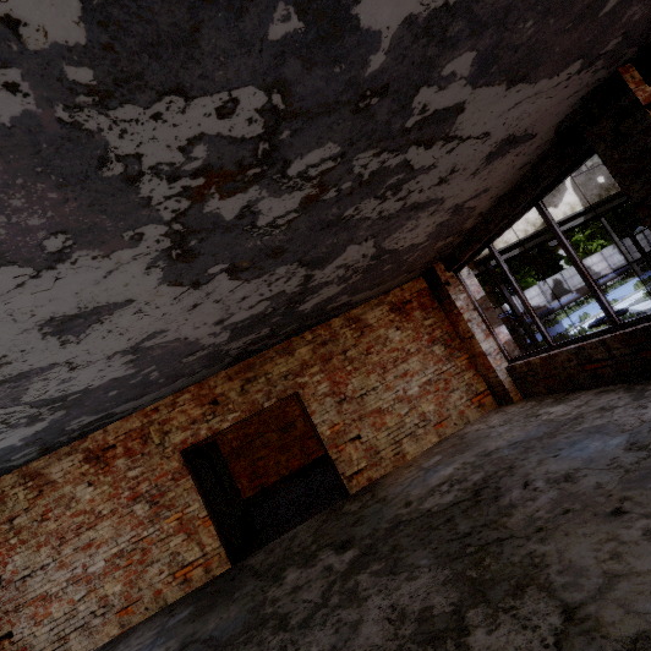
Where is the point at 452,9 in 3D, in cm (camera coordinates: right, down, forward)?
(68, -168, 215)

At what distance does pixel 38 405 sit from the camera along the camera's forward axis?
14.7 feet

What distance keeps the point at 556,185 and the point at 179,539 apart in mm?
8045

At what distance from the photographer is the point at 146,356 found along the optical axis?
4.74m

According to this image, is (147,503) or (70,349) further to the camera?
(147,503)

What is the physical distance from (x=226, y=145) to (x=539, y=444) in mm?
4837

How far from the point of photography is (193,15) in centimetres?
155

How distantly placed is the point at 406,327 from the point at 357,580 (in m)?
5.35

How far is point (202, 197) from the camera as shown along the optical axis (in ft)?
8.40

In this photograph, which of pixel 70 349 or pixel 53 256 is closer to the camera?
pixel 53 256

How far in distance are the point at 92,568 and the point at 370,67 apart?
804 centimetres

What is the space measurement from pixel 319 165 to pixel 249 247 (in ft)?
3.27

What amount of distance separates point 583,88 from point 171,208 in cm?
405

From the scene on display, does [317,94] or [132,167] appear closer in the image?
[132,167]

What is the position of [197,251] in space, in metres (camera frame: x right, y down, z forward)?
(-1.01, -0.58, 3.13)

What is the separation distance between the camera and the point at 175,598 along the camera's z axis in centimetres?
645

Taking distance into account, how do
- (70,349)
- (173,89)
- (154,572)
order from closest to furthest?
(173,89) < (70,349) < (154,572)

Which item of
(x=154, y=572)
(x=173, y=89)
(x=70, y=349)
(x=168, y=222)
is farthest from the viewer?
(x=154, y=572)

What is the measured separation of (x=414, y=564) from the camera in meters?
3.54

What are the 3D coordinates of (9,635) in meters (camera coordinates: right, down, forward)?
(-4.98, 4.89, 6.04)

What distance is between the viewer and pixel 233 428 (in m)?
15.8

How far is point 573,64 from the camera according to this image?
3341 millimetres

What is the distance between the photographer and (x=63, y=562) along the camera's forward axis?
640cm
